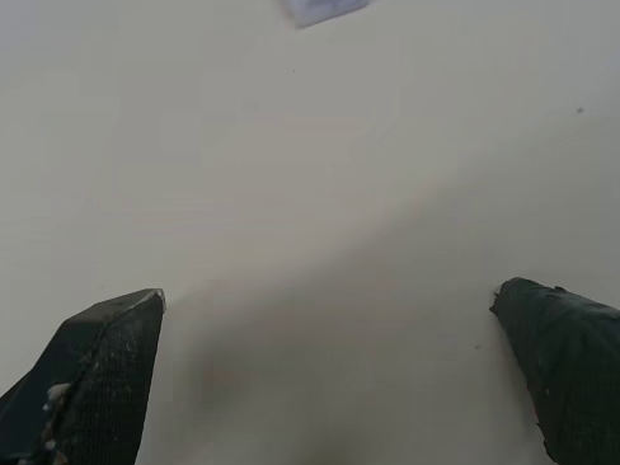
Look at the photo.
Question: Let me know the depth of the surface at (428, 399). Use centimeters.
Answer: 9.6

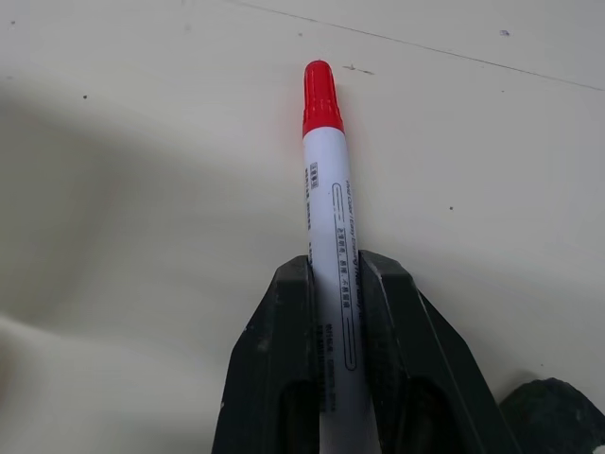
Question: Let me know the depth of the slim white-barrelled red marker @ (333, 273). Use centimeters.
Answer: 8.9

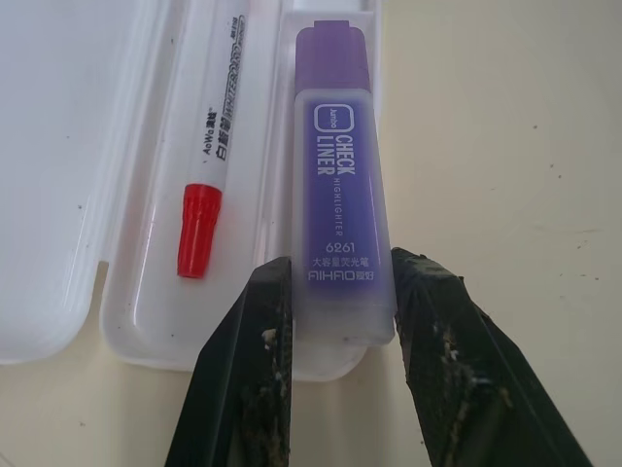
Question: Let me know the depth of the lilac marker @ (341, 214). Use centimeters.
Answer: 9.8

